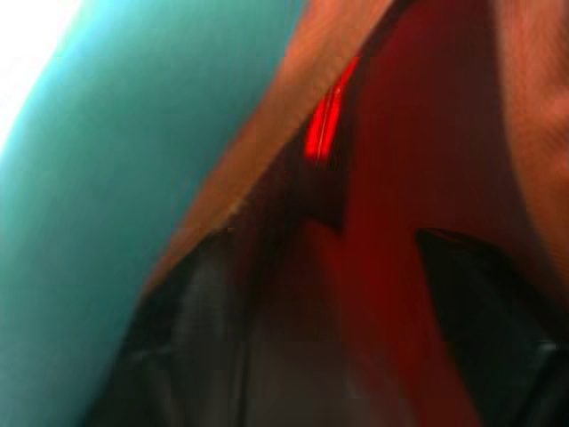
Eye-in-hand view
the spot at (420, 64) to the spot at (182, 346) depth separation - 3 centimetres
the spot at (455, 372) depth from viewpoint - 8 centimetres
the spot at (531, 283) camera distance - 6 centimetres
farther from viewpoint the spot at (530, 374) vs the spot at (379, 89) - the spot at (379, 89)
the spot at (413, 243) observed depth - 10 centimetres
